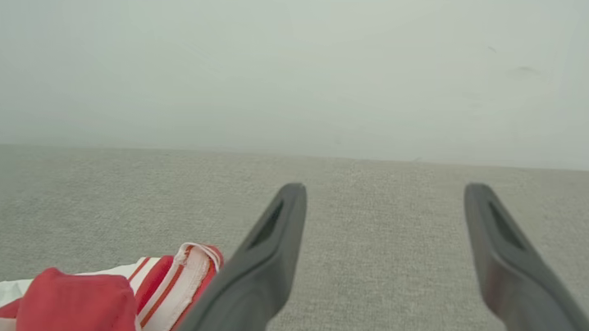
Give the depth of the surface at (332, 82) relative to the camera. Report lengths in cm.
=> 59.6 centimeters.
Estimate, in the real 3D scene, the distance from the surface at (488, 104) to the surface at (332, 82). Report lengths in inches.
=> 9.1 inches.
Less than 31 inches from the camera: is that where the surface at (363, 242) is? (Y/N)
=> Y.
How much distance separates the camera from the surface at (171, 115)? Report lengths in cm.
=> 70.2 centimeters.
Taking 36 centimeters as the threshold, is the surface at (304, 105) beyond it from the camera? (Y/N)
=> Y.
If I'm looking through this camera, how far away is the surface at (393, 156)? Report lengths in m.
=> 0.628 meters.
